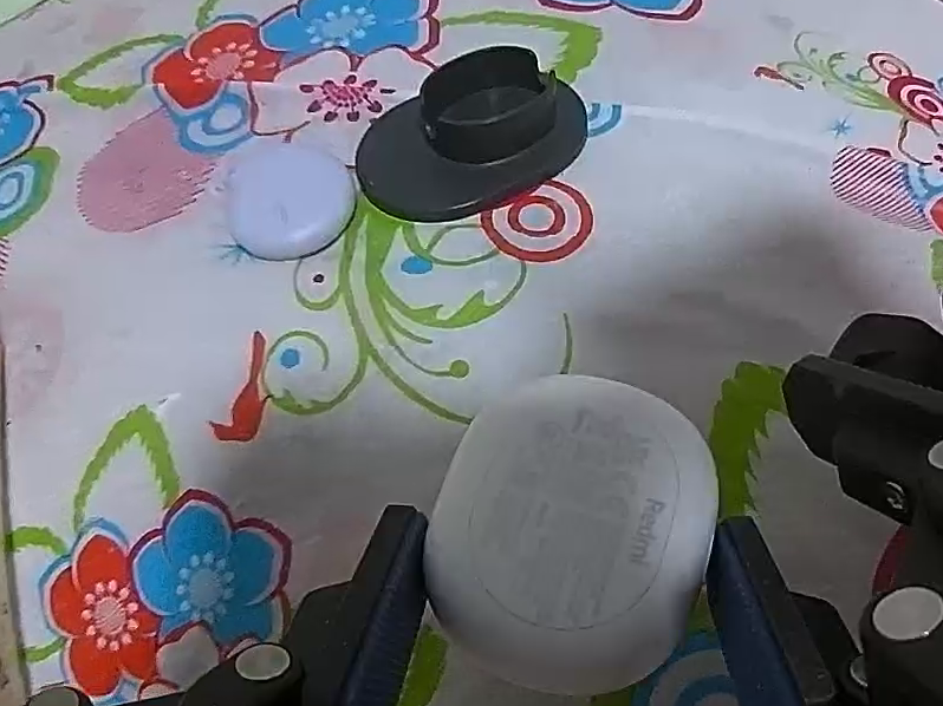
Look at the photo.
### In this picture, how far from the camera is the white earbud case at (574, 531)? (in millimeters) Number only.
106

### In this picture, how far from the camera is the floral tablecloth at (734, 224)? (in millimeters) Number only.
197

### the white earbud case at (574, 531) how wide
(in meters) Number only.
0.043

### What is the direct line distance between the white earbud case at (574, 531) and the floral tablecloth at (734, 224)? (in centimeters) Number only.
11.8

